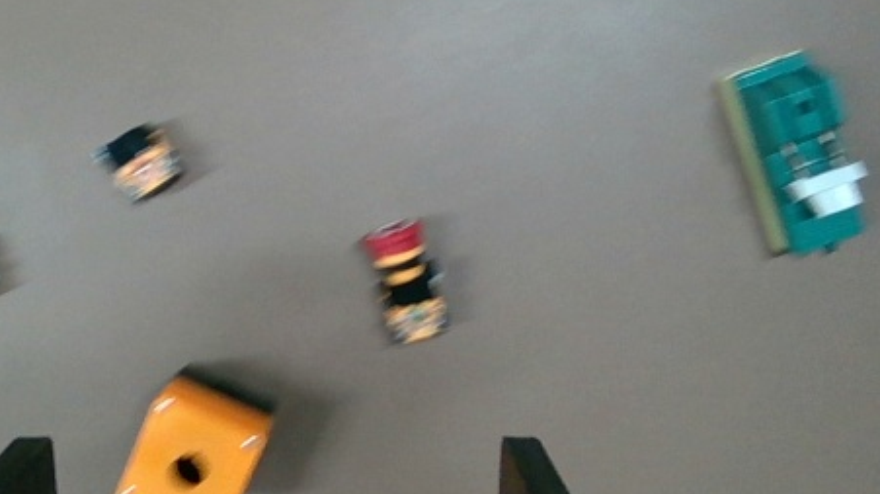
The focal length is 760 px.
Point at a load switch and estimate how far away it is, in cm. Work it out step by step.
Pixel: (800, 149)
Opposite edges: (768, 61), (830, 251)
Span in pixels = √((830 − 768)² + (251 − 61)²) = 200 px
Physical span ≈ 12.3 cm
Distance = focal length × physical span ÷ span in pixels = 760 × 12.3 ÷ 200 = 46.7 cm
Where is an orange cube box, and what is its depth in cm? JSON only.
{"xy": [190, 459], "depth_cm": 47.9}
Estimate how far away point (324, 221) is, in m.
0.510
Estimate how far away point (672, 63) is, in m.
0.486
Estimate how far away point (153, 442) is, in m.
0.468
